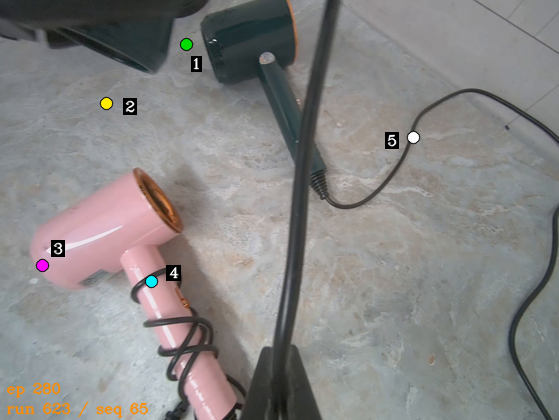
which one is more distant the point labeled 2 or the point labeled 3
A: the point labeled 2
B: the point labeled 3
A
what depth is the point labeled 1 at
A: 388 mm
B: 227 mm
A
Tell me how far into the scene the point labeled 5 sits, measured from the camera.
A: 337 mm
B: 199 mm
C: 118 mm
A
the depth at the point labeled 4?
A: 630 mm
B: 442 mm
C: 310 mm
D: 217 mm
D
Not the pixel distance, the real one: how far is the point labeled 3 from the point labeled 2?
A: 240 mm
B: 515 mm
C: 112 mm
A
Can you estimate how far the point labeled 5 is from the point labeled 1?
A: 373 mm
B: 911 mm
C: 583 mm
A
